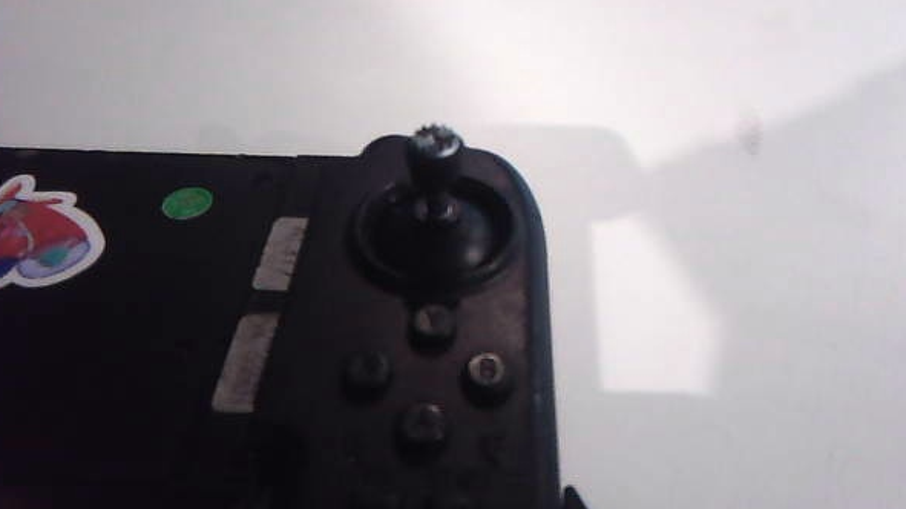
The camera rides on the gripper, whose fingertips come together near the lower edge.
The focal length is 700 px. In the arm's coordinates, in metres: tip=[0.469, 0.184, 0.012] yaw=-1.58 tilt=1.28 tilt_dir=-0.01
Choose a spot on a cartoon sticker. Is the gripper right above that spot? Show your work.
Cartoon sticker: at (37, 239)
Where the gripper would land: (412, 497)
Gap right in the picture ≈ -0.080 m
Gap up in the picture ≈ 0.054 m
Picture right, in the arm's axes = (cos(yaw), sin(yaw)) = (cos(-1.58), sin(-1.58)) = (-0.009, -1.000)
Picture up, in the arm's axes = (-sin(yaw), cos(yaw)) = (1.000, -0.009)
Move = gap right × picture right + gap up × picture up = -0.080 × (-0.009, -1.000) + 0.054 × (1.000, -0.009) = (0.055, 0.080) m
Target = tip + move = (0.469, 0.184) + (0.055, 0.080) = (0.524, 0.264) m
Distance to move = √(0.055² + 0.080²) = 0.097 m
Lined up (within 0.02 m)? 0.097 ≥ 0.02, so no
